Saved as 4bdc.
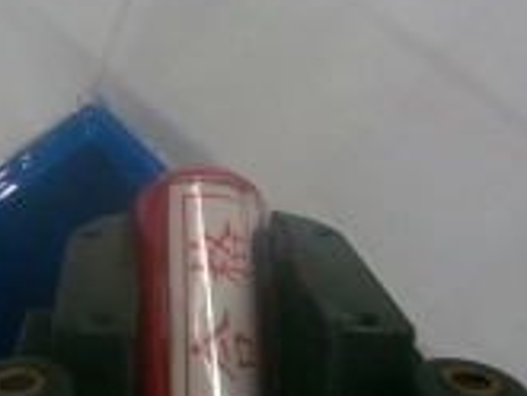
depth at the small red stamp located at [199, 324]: 4 inches
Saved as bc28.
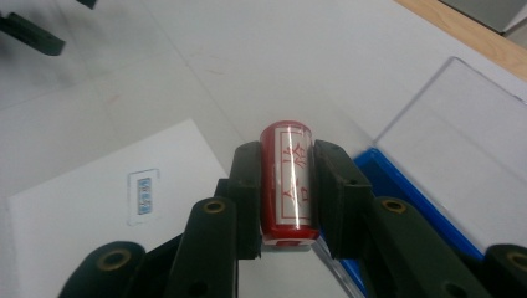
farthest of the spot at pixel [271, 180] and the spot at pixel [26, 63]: The spot at pixel [26, 63]
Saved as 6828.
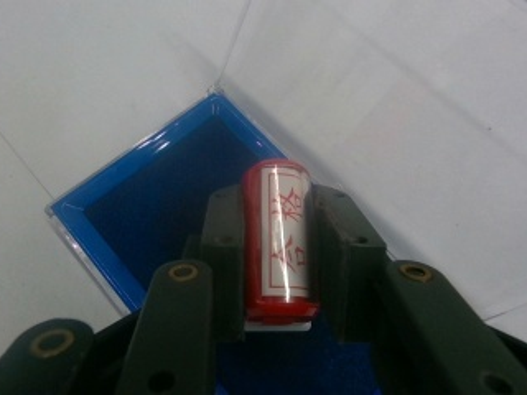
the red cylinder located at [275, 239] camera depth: 4 inches
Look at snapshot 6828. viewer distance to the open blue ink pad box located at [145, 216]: 5 inches
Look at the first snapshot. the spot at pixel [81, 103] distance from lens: 7 inches
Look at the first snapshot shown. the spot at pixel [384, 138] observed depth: 8 inches
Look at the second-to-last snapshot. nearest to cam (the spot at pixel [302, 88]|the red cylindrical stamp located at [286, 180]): The red cylindrical stamp located at [286, 180]
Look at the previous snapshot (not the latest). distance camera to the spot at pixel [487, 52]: 14 inches
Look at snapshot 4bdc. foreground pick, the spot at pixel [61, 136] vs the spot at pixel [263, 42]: The spot at pixel [61, 136]
